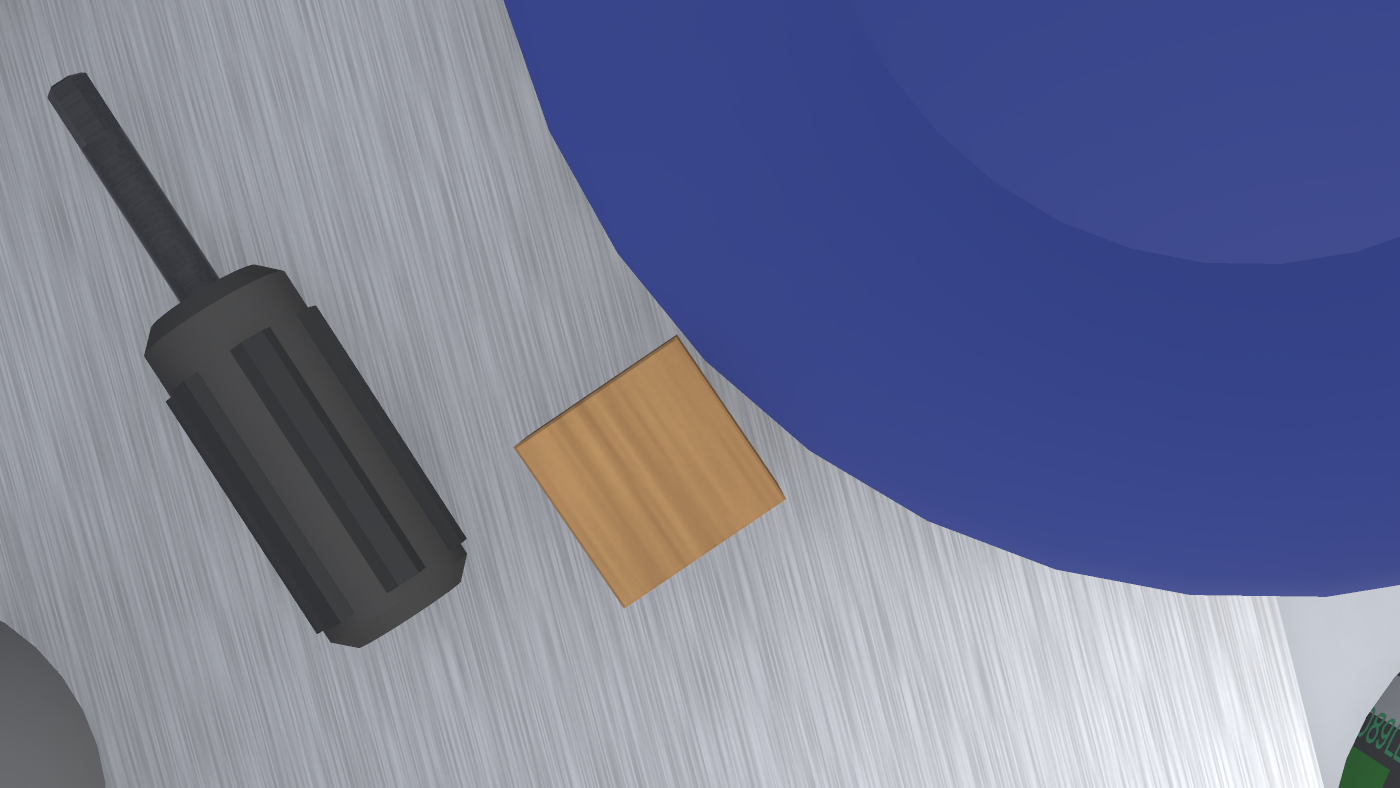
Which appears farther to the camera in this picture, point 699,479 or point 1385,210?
point 1385,210

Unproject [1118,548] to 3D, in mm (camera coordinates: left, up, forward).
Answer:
(-62, -23, 297)

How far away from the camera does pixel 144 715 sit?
0.31 m

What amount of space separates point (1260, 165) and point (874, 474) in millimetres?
77

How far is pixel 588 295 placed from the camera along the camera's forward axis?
1.022 feet

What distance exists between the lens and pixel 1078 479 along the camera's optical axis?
0.981 ft

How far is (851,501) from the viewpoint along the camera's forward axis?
31.3 centimetres

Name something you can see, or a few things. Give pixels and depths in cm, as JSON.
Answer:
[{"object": "screwdriver", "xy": [280, 415], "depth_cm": 28.7}]

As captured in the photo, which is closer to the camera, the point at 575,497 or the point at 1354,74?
the point at 575,497

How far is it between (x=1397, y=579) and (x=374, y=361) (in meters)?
0.16

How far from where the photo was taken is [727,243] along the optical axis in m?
0.30

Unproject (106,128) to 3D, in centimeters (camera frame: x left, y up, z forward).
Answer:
(8.8, 3.9, 29.5)

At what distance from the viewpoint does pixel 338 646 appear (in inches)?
12.35

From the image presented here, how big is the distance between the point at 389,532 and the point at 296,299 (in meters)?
0.04

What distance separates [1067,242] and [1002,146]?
18 millimetres

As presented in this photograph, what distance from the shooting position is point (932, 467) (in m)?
0.30

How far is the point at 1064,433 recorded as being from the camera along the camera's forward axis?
0.30 m
